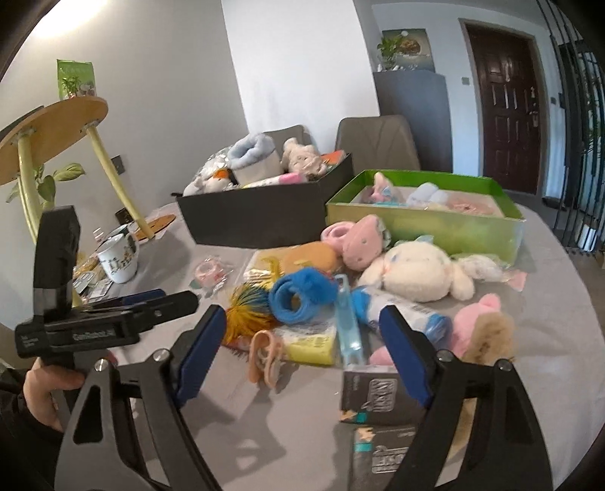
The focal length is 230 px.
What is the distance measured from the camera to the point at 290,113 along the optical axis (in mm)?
1235

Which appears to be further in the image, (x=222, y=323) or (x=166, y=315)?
(x=166, y=315)

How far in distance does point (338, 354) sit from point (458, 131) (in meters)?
2.731

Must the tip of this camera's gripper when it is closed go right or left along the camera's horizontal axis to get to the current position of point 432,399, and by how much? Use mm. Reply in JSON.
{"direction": "right", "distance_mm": 37}

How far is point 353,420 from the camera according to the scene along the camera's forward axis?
127mm

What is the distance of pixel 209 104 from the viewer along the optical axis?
3.556 feet

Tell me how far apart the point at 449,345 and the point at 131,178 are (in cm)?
113.6

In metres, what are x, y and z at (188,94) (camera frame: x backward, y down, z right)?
(-0.936, -0.809, -0.622)

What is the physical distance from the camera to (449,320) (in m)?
0.134

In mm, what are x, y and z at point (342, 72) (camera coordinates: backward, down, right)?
(-977, -929, 205)

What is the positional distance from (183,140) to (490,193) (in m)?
1.258

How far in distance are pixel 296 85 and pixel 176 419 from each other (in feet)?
4.770

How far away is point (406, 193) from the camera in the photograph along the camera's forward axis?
41.6 cm

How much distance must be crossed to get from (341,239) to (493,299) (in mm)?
180

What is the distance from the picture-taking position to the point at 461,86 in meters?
1.576

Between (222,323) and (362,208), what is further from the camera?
(362,208)

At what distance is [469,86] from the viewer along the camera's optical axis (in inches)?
60.00

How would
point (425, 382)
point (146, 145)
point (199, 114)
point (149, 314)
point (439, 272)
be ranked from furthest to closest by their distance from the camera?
1. point (199, 114)
2. point (146, 145)
3. point (439, 272)
4. point (149, 314)
5. point (425, 382)

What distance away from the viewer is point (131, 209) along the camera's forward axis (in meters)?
0.505

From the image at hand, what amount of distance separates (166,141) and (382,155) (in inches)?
42.30

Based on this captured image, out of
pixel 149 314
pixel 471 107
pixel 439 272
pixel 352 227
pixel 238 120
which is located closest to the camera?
pixel 149 314

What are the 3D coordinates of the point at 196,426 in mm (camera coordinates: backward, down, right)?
(-142, 162, -96)

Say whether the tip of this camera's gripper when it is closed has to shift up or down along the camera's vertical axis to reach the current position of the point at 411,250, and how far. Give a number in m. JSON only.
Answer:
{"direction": "up", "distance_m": 0.031}

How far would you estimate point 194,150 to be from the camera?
1.064m

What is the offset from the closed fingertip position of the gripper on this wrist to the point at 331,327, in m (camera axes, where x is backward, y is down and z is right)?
(-0.074, 0.039, 0.024)

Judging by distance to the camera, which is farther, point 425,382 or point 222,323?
point 222,323

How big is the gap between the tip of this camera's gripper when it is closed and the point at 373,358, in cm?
9.0
